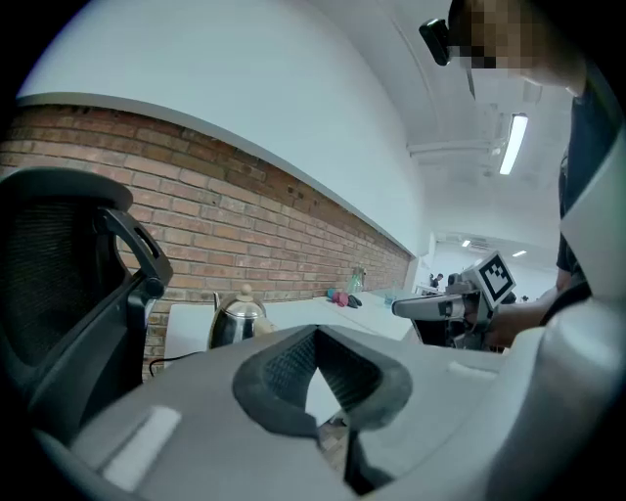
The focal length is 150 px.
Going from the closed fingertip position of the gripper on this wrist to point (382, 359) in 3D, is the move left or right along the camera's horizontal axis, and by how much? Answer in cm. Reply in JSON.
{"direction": "right", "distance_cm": 2.3}

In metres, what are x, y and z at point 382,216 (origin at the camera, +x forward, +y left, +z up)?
(1.345, -0.651, 0.319)

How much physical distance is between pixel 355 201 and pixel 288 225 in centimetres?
50.7

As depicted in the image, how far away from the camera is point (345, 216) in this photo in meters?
1.151

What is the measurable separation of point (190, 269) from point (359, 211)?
1073 millimetres

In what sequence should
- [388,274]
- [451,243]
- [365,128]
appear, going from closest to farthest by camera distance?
[365,128], [388,274], [451,243]

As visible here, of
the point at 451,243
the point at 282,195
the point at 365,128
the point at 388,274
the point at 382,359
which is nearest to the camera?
the point at 382,359

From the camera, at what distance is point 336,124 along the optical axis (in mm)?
756

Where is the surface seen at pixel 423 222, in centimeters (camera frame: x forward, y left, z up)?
(318.9, -267.7, 67.2)

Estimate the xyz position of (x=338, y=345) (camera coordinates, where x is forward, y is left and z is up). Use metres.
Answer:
(0.079, -0.014, -0.058)

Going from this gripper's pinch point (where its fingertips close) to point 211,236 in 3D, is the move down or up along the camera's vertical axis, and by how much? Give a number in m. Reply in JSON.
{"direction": "up", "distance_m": 0.108}

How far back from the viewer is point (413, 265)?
123.36 inches

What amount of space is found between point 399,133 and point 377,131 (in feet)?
2.906

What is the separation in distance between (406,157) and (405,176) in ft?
1.192

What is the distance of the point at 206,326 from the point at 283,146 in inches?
30.39

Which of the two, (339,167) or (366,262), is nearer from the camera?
(339,167)

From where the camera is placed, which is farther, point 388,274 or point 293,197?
point 388,274

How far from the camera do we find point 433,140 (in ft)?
4.956

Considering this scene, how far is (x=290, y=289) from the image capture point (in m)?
0.868

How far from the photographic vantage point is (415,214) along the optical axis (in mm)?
2432

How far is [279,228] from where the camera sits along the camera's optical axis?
0.764 meters

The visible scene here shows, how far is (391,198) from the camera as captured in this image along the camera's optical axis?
1.480 m

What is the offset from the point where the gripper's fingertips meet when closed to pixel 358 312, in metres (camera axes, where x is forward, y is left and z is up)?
(0.789, -0.269, -0.360)

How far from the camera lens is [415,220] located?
8.109 feet

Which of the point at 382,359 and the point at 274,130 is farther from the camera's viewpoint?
the point at 274,130

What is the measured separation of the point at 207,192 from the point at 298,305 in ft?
2.439

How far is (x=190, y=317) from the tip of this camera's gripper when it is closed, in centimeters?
60.2
